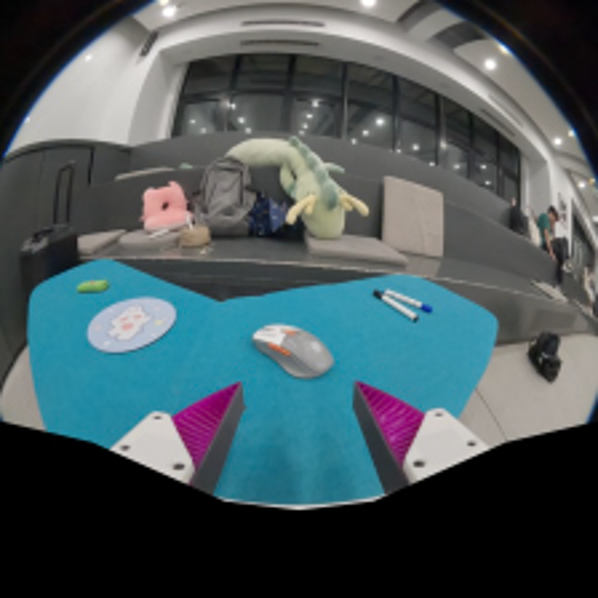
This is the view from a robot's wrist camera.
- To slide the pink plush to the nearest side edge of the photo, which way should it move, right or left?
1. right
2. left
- 2.
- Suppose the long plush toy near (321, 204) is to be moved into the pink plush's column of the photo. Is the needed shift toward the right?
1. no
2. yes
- 1.
